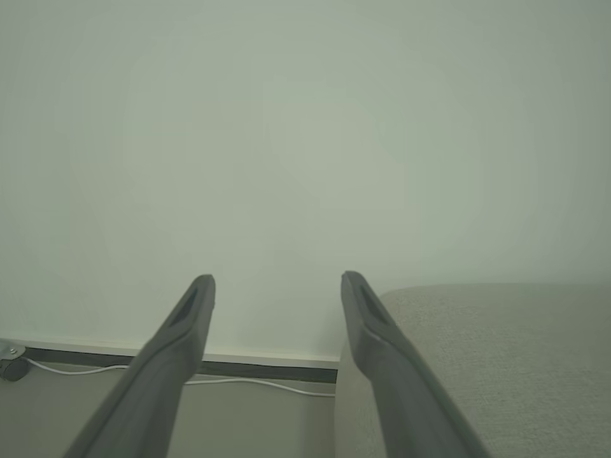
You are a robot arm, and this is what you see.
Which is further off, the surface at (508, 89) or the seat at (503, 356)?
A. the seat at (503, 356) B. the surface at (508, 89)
B.
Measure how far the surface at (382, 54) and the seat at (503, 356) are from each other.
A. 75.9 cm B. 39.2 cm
B.
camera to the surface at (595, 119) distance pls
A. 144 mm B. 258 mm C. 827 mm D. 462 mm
D.
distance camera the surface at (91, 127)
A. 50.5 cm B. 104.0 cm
A.
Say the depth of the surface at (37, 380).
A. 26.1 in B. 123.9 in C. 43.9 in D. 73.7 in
A.
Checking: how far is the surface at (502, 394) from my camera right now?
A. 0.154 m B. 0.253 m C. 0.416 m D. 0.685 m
B.
